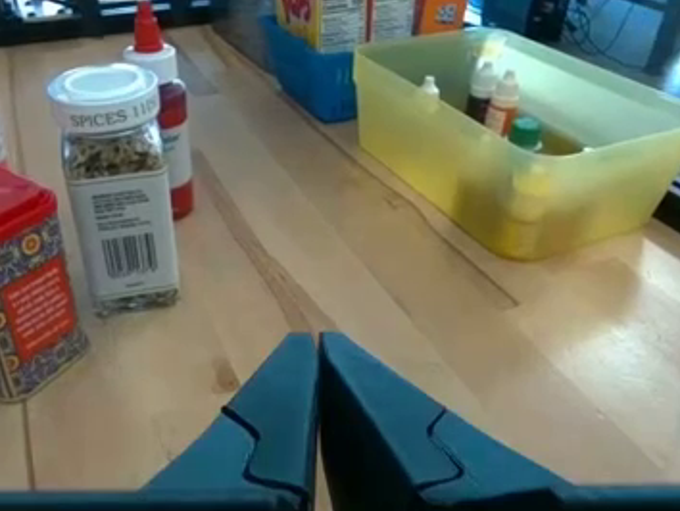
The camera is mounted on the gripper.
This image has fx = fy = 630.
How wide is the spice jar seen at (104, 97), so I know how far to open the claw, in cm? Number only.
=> 4.1
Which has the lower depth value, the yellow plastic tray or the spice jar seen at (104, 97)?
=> spice jar
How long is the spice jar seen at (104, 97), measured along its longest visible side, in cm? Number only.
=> 11.2
